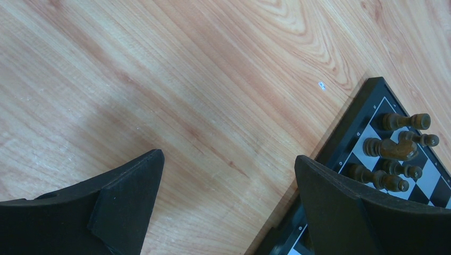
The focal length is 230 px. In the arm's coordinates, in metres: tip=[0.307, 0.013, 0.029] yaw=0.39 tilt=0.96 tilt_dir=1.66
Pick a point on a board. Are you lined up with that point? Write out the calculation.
Board: at (375, 103)
Spot straight below the gripper: (217, 155)
Error right in the image ≈ 0.144 m
Error up in the image ≈ 0.047 m
Image right, in the arm's axes = (cos(yaw), sin(yaw)) = (cos(0.39), sin(0.39)) = (0.925, 0.380)
Image up, in the arm's axes = (-sin(yaw), cos(yaw)) = (-0.380, 0.925)
Move = error right × image right + error up × image up = 0.144 × (0.925, 0.380) + 0.047 × (-0.380, 0.925) = (0.115, 0.098) m
Target = tip + move = (0.307, 0.013) + (0.115, 0.098) = (0.422, 0.111) m
Length of the move = √(0.115² + 0.098²) = 0.151 m
Lined up (within 0.02 m)? 0.151 ≥ 0.02, so no
